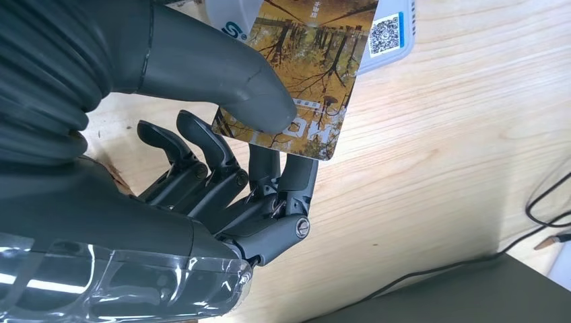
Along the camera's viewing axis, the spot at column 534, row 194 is 349 mm out.
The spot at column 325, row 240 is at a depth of 316 mm.
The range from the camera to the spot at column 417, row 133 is 275 mm.
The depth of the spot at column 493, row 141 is 294 mm.
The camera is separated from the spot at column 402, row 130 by 270 mm.
